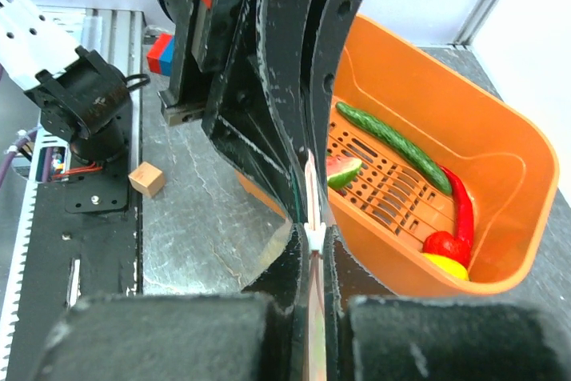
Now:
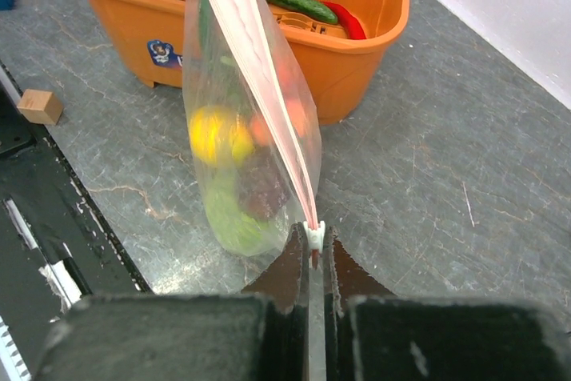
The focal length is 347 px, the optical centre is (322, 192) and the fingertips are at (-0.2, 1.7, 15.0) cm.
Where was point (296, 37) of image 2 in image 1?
[400, 252]
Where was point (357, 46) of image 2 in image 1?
[462, 288]
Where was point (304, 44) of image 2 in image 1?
[409, 262]
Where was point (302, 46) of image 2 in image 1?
[406, 264]
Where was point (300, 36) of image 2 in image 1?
[406, 252]
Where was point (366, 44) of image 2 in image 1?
[473, 289]
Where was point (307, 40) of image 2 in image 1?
[412, 261]
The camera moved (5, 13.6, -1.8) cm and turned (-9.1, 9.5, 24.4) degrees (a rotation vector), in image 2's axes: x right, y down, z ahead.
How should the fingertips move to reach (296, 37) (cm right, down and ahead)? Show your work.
Match in image 1: (400, 252)
Lens distortion: small
Corrected for the turn = (400, 252) rotated by (9.1, -9.5, -24.4) degrees = (348, 173)
Shift in y = 173 - 37 = 136 px
Pixels from centre = 173 - 192 = -19 px
Depth = (focal length · move down - pixels from centre · move ahead) / shift = (347 · 13.6 - (-19) · (-1.8)) / 136 = (4719.2 - 34.2) / 136 = 4685 / 136 = 34.4 cm
Right of the camera = (x - centre x) · depth / focal length = (296 - 322) · 34.4 / 347 = -2.6 cm
Down from the camera = (y - centre y) · depth / focal length = (37 - 192) · 34.4 / 347 = -15.4 cm
From the fingertips = (right, down, depth) - fingertips = (-2.6, -15.4, 34.4) - (-0.2, 1.7, 15.0) = (-2.4, -17.1, 19.4) cm
Between the fingers? no
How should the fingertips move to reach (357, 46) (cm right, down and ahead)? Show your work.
Match in image 1: (462, 288)
Lens distortion: small
Corrected for the turn = (462, 288) rotated by (9.1, -9.5, -24.4) degrees = (412, 179)
Shift in y = 179 - 46 = 133 px
Pixels from centre = 179 - 192 = -13 px
Depth = (focal length · move down - pixels from centre · move ahead) / shift = (347 · 13.6 - (-13) · (-1.8)) / 133 = (4719.2 - 23.4) / 133 = 4695.8 / 133 = 35.3 cm
Right of the camera ≈ 3.6 cm
Down from the camera ≈ -15.0 cm
From the fingertips = (right, down, depth) - fingertips = (3.6, -15.0, 35.3) - (-0.2, 1.7, 15.0) = (3.8, -16.7, 20.3) cm
Between the fingers? no
